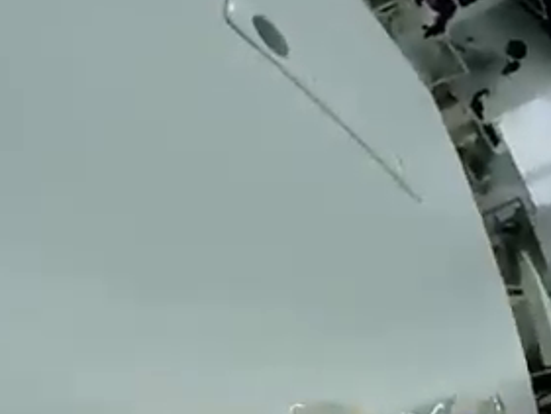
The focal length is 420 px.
Length of the straight line joining the surface at (316, 371) and the surface at (87, 55)? Tell me briefly. Measured point to point, the surface at (316, 371) and the surface at (87, 55) are 16.9cm apart.
Length of the straight line joining the surface at (161, 375) and the surface at (446, 208)? Tell me briefly. Measured point to point, the surface at (161, 375) and the surface at (446, 208) are 51.1cm apart.
Length of the straight line joining the surface at (181, 95) and the surface at (28, 150)? Tell me briefly. Measured point to point, the surface at (181, 95) and the surface at (28, 150) are 9.0cm apart.
What distance separates the surface at (189, 65) from the camera? Tell me briefly. Measured from the camera, the surface at (189, 65) is 20.6cm away.
In this picture, how far from the camera is the surface at (181, 95)? Tell me briefly. Looking through the camera, the surface at (181, 95) is about 19.1cm away.
Work out how far the surface at (446, 208) is from the camera's viewpoint. Tell me briefly. The camera is separated from the surface at (446, 208) by 54.7cm.
